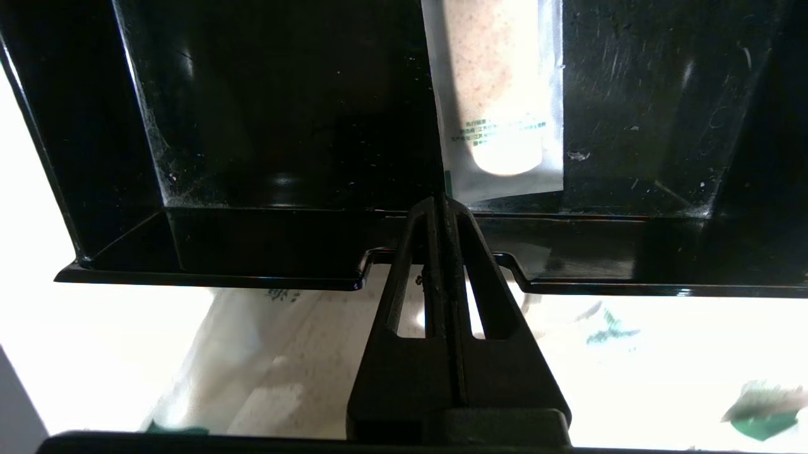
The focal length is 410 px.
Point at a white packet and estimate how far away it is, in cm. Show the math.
Pixel: (492, 36)
Endpoints: (436, 101), (562, 99)
Apparent span = sqrt((562 - 436)^2 + (101 - 99)^2) = 126 px
Actual span: about 3.9 cm
Distance from the camera = focal length * actual span / apparent span = 410 * 3.9 / 126 = 12.7 cm
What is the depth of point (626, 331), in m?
0.166
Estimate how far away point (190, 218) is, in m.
0.141
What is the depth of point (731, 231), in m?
0.130
